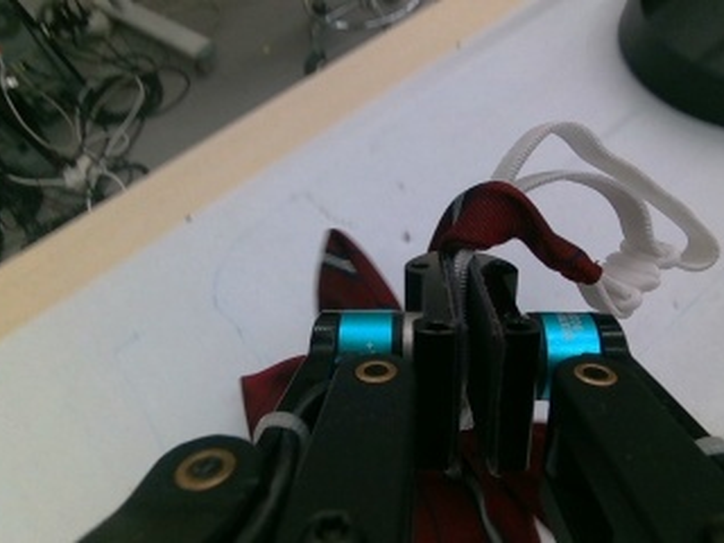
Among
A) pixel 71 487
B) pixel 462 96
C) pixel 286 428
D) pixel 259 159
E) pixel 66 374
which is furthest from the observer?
pixel 259 159

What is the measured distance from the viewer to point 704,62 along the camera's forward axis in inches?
10.64

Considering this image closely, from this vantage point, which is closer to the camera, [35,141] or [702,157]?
[702,157]

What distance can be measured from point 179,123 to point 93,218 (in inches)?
43.33

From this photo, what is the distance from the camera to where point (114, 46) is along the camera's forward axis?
152.0cm

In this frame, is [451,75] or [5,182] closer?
[451,75]

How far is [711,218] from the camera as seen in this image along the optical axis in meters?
0.222

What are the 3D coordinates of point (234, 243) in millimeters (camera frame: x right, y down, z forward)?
(-67, -15, 269)

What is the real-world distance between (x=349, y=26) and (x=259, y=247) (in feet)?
3.667

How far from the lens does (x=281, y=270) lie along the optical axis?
0.254 m

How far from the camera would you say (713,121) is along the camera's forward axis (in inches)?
9.64

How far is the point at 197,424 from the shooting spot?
223 millimetres

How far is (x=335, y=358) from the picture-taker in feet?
0.279

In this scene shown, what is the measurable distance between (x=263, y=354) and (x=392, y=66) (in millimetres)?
222

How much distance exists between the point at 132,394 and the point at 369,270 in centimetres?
12.3

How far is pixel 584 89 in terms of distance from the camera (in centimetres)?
27.7

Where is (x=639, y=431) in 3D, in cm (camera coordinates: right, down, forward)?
(3.3, 1.9, 5.5)

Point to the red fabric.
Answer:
(507, 222)
